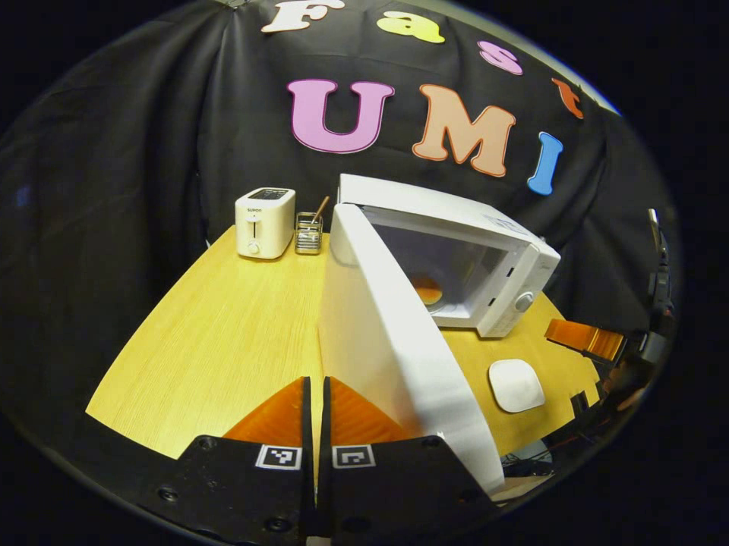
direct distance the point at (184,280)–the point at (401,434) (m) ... 0.544
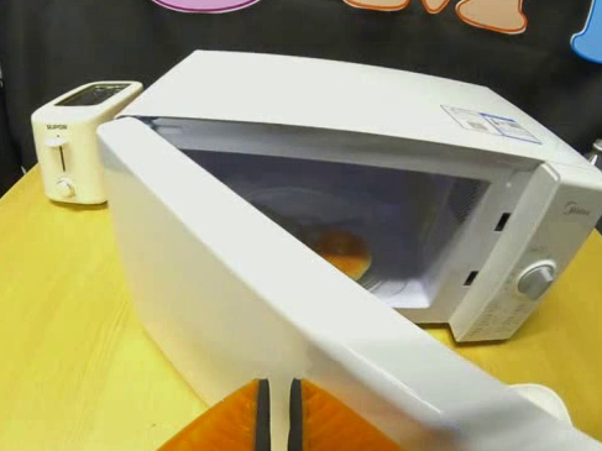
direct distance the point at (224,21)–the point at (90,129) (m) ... 0.330
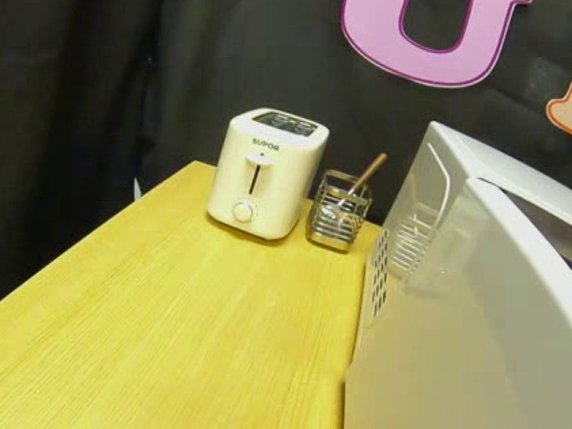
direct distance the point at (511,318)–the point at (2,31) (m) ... 0.552
